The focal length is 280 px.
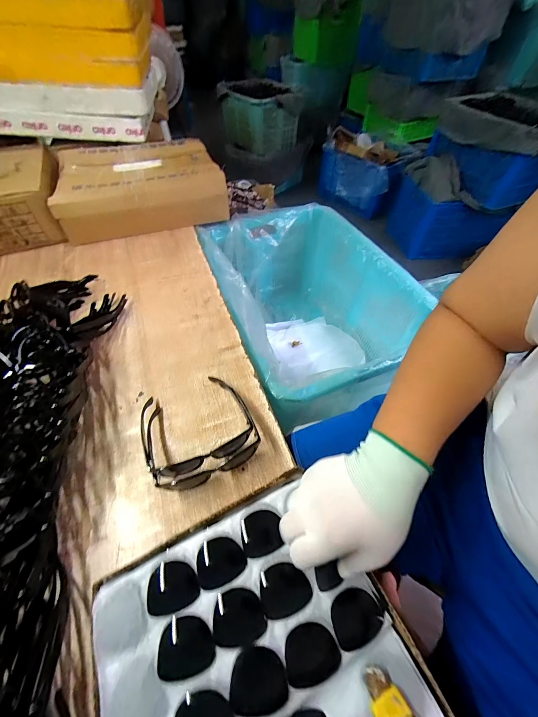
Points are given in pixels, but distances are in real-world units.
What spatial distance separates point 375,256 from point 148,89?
2.885ft

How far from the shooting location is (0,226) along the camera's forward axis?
700 millimetres

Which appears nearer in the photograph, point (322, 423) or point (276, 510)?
point (276, 510)

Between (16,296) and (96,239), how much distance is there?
0.33 metres

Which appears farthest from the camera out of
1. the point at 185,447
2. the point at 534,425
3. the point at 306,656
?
the point at 185,447

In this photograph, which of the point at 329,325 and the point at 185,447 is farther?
the point at 329,325

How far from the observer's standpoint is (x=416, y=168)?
2.09m

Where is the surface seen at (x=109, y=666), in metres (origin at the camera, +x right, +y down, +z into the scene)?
(-0.150, 0.291, 0.266)

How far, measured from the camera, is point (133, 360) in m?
0.54

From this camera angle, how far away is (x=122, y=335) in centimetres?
59.2

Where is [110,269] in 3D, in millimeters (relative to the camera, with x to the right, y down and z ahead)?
(-396, -224, 705)

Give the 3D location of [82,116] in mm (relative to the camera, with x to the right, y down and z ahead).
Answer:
(-545, -707, 822)

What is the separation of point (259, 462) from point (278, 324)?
698 millimetres

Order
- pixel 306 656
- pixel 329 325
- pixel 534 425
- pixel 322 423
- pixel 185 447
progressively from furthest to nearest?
pixel 329 325 → pixel 322 423 → pixel 185 447 → pixel 306 656 → pixel 534 425

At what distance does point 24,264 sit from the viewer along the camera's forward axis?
2.389ft

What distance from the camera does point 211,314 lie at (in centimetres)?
62.1

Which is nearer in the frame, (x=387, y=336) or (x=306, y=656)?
(x=306, y=656)

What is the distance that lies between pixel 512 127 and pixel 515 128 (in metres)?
0.02

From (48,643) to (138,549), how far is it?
115 millimetres

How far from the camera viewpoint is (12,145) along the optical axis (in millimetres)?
832

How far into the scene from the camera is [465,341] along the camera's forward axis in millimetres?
298

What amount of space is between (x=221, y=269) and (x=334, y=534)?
2.322 feet

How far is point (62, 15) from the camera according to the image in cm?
68.9
